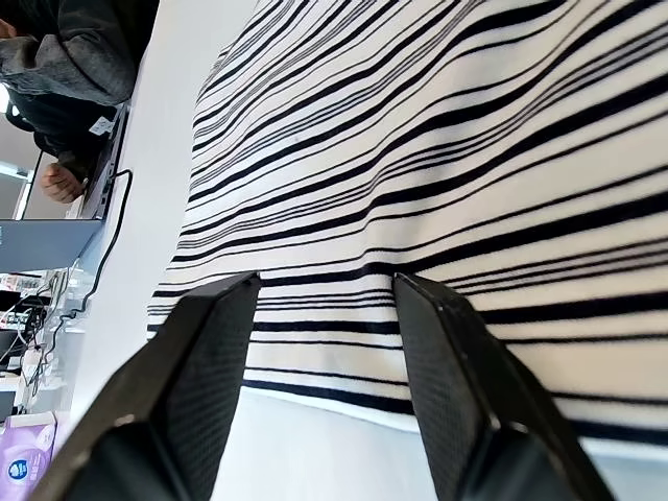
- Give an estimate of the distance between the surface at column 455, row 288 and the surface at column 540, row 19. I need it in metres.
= 0.082
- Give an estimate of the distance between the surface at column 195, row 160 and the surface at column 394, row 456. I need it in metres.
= 0.266
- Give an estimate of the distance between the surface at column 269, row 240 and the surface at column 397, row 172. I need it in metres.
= 0.083
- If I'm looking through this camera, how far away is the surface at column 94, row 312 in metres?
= 0.399
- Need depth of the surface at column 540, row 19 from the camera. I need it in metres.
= 0.091
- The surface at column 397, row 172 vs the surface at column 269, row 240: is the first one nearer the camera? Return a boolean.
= True
